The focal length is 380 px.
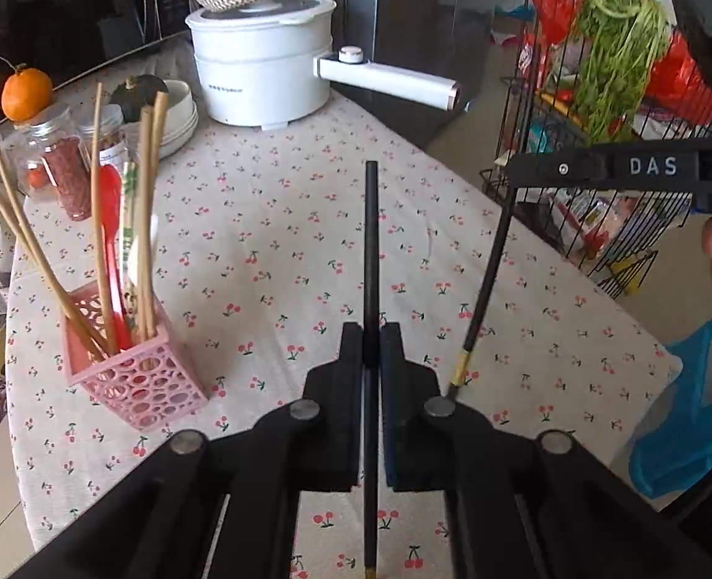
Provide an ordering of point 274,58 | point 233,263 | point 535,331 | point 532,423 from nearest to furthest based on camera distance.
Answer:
point 532,423 → point 535,331 → point 233,263 → point 274,58

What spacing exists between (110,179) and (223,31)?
1.049 feet

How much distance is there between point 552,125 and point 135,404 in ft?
1.86

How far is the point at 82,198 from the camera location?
0.38 meters

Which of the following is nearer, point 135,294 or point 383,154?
point 135,294

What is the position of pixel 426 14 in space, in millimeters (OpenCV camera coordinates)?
(154, -604, 670)

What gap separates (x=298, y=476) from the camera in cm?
7.0

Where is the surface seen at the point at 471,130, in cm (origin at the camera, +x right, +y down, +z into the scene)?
(39.0, -52.5, 114.9)

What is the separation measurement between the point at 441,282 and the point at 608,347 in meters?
0.18

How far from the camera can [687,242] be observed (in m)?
0.93

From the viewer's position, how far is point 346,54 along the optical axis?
449 mm

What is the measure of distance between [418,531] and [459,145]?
1085 millimetres

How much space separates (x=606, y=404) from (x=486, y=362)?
11.9 centimetres

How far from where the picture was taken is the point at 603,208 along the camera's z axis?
419 millimetres

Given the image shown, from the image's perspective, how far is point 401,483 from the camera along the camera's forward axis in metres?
0.07

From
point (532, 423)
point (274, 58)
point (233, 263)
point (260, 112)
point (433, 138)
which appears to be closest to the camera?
point (532, 423)

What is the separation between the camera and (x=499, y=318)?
1.075ft

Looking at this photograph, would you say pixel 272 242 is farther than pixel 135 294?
Yes

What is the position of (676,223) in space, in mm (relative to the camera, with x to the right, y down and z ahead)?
(555, -91, 476)

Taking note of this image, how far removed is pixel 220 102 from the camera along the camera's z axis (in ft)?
1.60

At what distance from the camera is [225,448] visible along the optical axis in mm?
75

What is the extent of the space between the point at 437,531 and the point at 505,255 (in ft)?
0.91

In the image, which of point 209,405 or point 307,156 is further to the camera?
point 307,156
